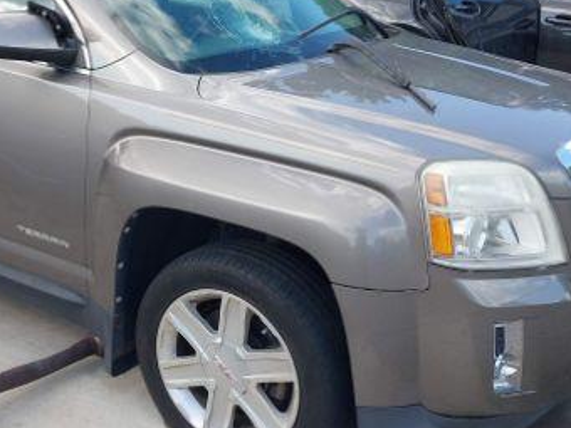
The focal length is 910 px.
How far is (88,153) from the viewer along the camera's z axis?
3021 millimetres

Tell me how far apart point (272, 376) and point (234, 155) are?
699 millimetres

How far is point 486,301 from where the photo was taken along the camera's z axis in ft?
8.31

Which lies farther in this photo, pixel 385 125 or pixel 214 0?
pixel 214 0

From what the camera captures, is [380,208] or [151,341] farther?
[151,341]

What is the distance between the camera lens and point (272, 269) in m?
2.76

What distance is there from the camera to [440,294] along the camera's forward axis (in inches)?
99.9

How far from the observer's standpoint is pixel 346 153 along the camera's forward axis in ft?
8.56

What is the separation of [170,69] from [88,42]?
0.32m

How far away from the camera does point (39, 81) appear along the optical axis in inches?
124

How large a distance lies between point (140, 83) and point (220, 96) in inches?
11.6

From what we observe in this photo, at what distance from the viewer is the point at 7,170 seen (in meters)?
3.25

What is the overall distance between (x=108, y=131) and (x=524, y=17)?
4965 millimetres

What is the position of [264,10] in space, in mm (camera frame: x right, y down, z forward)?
(-82, -793, 3540)

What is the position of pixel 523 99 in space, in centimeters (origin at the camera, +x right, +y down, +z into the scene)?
(79, -38, 313)

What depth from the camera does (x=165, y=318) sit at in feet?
9.91

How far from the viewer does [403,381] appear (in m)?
2.63

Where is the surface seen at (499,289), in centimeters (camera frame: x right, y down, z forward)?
(58, 20, 255)

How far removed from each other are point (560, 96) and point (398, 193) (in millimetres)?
1032

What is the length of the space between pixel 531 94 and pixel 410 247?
988 millimetres
